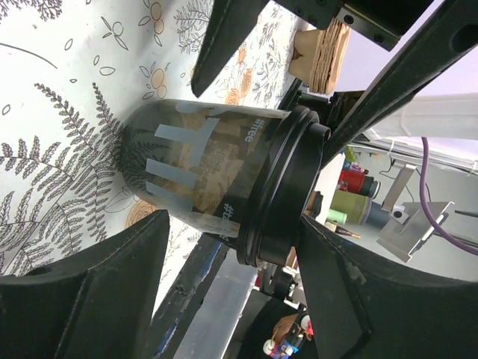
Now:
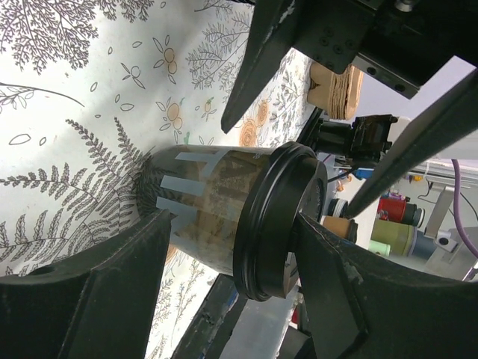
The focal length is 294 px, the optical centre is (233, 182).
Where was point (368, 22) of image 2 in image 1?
moved
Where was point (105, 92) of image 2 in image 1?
[82, 52]
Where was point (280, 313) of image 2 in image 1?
[245, 279]
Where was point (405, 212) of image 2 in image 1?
[363, 184]
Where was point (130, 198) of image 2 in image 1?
[108, 174]
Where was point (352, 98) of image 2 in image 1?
[334, 72]
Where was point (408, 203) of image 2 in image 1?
[367, 176]
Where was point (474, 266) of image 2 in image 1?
[422, 238]
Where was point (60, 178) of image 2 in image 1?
[28, 154]
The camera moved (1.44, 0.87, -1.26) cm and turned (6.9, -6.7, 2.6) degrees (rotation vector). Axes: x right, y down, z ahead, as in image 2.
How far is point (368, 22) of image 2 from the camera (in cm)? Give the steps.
Same point in image 1: it moved, so can't triangulate
Depth ≈ 15.2 cm
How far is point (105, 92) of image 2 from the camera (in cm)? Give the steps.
Same point in image 1: (82, 52)
Lens distortion: small
Without the rotation = (82, 52) rotated by (-6.9, 6.7, -2.6) degrees = (124, 103)
Parallax in x = 124 − 105 = 19 px
Pixels from centre = 124 − 233 = -109 px
Depth = (focal length × move right − pixels from centre × move ahead) / parallax = (294 × 1.44 − (-109) × (-1.26)) / 19 = (423.36 − 137.34) / 19 = 286.02 / 19 = 15.1 cm
